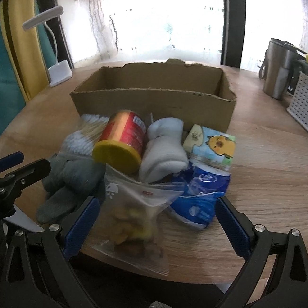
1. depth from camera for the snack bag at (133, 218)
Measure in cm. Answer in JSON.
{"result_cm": 11.3}
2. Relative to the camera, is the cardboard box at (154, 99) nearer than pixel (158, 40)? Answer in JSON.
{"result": true}
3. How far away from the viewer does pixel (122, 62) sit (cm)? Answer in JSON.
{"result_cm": 49.2}
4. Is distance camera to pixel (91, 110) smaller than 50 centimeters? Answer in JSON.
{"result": true}
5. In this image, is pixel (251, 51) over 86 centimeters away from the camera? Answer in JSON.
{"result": false}
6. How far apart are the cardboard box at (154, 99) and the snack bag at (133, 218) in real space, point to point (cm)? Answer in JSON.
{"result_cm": 14.1}
